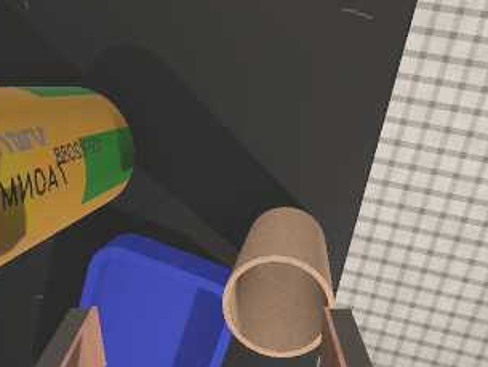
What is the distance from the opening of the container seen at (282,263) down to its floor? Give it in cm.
6.5 cm.

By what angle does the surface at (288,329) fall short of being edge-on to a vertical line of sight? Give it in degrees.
1°.

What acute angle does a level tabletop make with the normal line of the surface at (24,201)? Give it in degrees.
0°.

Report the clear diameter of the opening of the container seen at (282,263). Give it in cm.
3.9 cm.

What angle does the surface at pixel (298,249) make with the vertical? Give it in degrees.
1°.

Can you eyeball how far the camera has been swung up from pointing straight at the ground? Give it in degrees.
15°.

